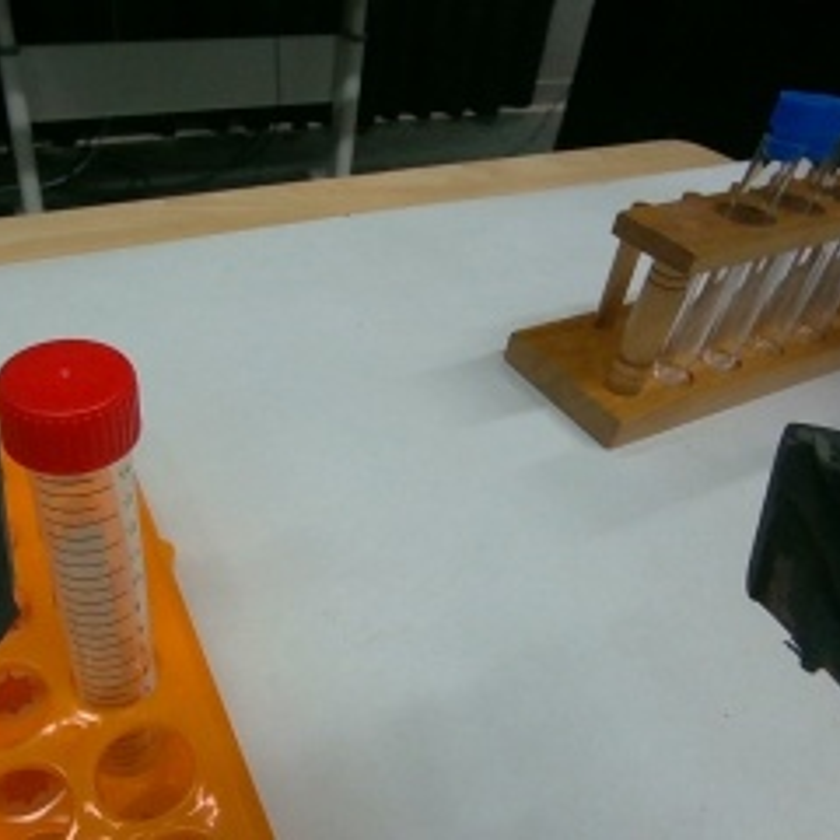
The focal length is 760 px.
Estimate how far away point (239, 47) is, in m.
1.68
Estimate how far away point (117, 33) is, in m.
1.80
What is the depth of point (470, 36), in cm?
234.3
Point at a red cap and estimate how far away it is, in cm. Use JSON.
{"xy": [68, 414], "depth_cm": 10.7}
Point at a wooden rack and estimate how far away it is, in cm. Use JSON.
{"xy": [582, 358], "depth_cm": 32.1}
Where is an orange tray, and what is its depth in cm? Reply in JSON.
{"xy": [12, 778], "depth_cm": 13.9}
